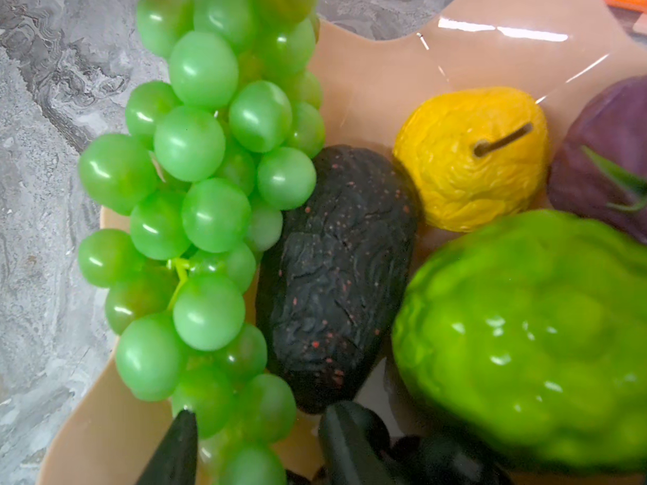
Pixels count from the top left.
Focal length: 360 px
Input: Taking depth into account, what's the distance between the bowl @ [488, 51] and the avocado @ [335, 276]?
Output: 11.3 centimetres
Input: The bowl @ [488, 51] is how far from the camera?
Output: 15.7 centimetres
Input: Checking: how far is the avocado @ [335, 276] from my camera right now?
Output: 11.4 centimetres
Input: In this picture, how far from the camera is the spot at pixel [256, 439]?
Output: 9.8 centimetres
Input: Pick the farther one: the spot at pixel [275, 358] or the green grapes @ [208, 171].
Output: The spot at pixel [275, 358]
